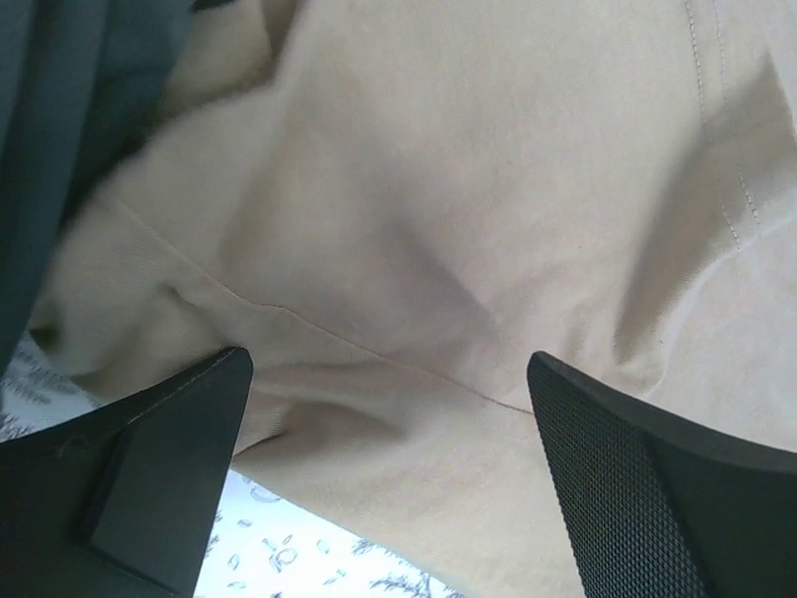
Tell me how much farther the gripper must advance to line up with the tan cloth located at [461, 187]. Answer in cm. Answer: 4.0 cm
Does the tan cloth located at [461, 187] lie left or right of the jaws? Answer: Right
